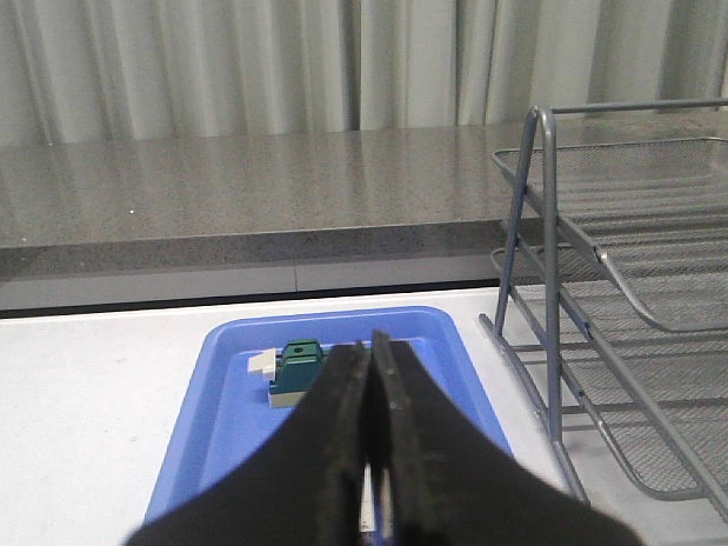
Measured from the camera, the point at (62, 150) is 117.4 centimeters away.
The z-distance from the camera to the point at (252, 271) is 74.5 centimeters.
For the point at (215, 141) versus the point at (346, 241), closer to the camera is the point at (346, 241).
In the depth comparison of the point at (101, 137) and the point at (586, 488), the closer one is the point at (586, 488).
